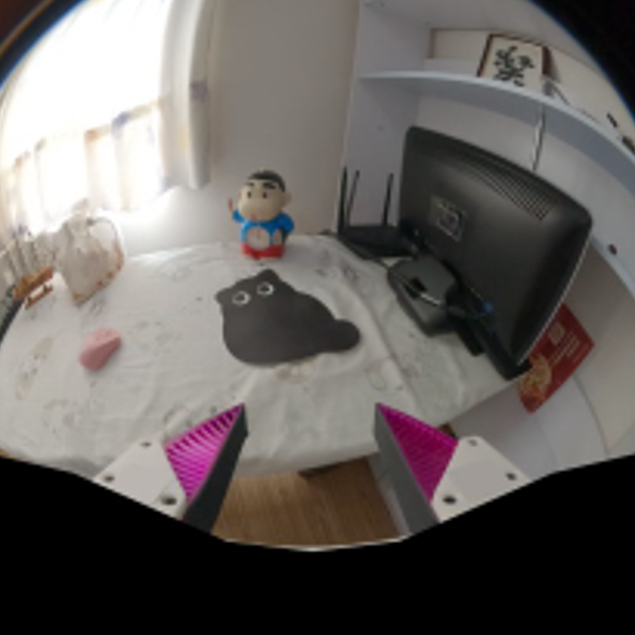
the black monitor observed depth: 38.3 cm.
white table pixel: (184, 394)
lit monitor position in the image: No lit monitor in this image.
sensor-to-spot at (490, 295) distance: 42.6 cm.
